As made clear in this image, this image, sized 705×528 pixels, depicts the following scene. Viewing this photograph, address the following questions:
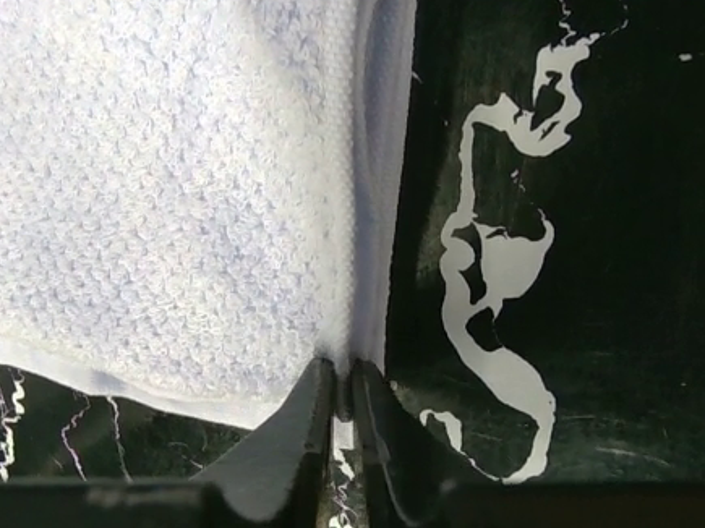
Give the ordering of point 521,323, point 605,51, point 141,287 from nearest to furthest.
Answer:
point 605,51
point 521,323
point 141,287

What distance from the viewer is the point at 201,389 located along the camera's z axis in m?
0.163

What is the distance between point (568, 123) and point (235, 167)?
0.229ft

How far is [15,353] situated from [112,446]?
4.3 centimetres

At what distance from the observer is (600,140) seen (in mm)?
119

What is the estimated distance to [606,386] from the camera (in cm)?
13.3

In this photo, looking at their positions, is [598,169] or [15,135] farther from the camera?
[15,135]

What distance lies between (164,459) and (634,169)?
156mm

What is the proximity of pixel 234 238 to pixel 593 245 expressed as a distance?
7.7cm

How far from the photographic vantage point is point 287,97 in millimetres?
132

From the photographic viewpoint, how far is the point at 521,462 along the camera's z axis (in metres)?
0.147

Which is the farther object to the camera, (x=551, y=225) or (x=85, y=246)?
(x=85, y=246)

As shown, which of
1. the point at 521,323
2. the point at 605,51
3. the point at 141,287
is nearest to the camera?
the point at 605,51

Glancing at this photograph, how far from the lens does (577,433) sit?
0.456 ft

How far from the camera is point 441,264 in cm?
13.9

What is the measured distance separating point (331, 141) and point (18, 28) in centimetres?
8.6

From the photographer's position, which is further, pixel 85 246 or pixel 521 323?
pixel 85 246

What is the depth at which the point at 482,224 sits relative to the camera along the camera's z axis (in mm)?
133

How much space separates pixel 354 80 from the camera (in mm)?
124

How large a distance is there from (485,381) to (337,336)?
0.035m

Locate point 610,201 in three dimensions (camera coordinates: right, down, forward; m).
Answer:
(0.049, -0.012, 0.122)

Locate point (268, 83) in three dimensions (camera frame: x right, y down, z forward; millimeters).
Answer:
(-17, -37, 132)

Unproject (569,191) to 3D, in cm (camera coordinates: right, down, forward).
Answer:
(4.2, -1.4, 12.4)
